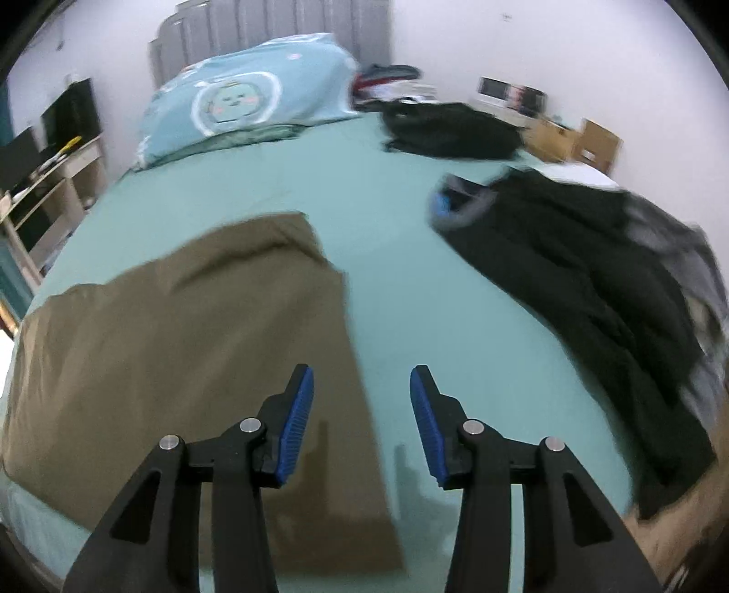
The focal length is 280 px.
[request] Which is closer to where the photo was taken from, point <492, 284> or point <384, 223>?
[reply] Point <492, 284>.
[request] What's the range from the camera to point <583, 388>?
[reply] 21.7 centimeters.
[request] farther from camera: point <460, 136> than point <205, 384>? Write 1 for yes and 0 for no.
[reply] 1
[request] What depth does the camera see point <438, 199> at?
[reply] 40.4 centimeters.
